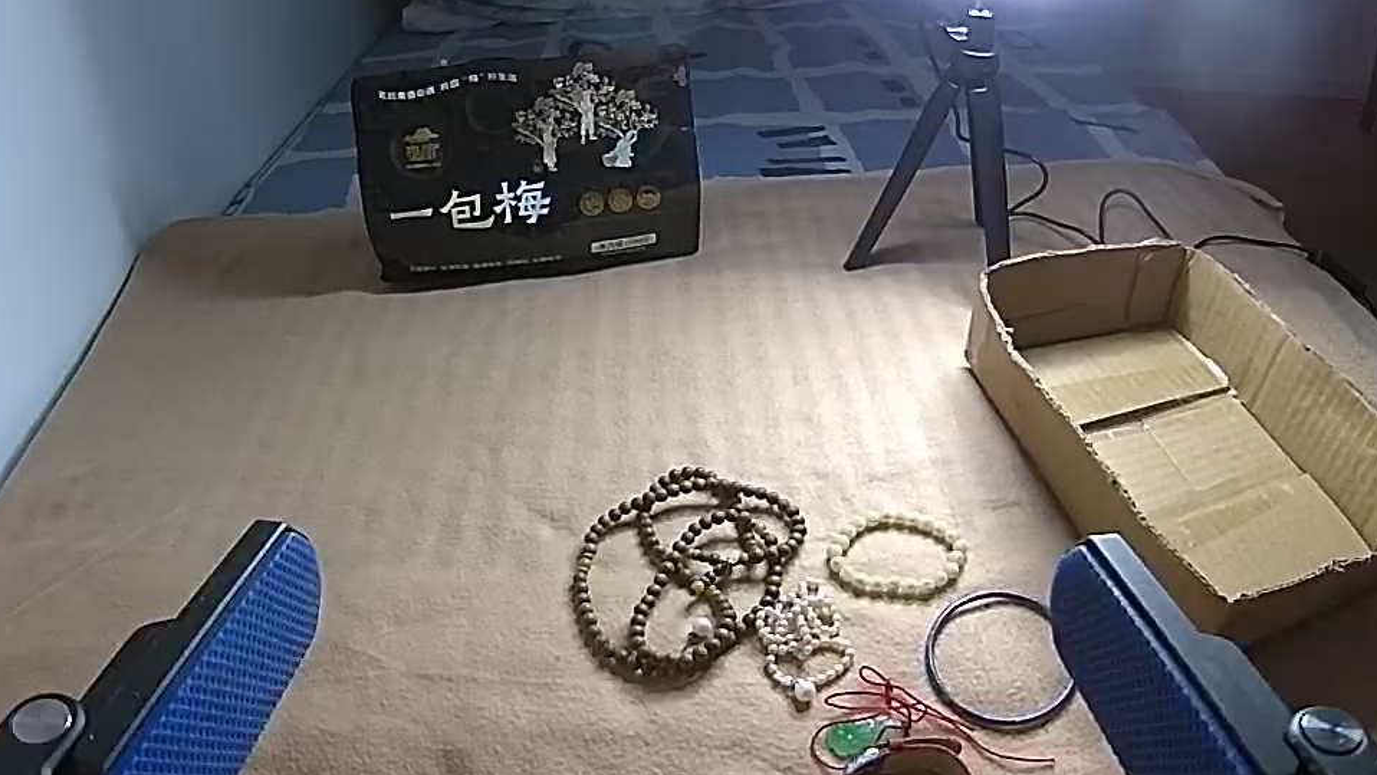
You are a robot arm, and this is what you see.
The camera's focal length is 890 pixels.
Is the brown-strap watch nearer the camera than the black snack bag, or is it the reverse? the brown-strap watch
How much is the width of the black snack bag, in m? approx. 0.15 metres
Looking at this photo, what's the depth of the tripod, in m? approx. 0.53 metres
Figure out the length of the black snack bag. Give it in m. approx. 0.23 metres
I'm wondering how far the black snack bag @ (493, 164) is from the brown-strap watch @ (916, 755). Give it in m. approx. 0.45 metres
